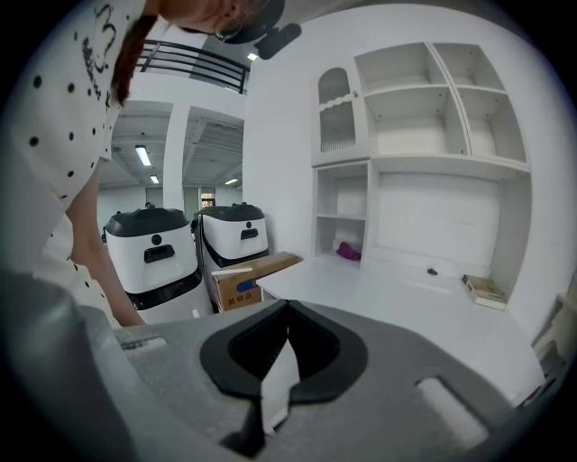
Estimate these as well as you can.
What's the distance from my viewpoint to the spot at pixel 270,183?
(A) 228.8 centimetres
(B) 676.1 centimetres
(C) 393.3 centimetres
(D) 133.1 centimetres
(D)
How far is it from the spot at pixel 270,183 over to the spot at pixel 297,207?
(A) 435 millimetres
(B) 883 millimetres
(A)
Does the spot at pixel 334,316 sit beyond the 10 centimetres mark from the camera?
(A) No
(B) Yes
(A)
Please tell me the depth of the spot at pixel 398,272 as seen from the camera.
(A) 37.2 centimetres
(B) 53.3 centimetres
(B)
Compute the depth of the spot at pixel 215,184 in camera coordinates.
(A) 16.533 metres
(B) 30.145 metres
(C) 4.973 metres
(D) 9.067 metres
(C)
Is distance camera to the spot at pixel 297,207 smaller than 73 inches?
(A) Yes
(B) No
(A)
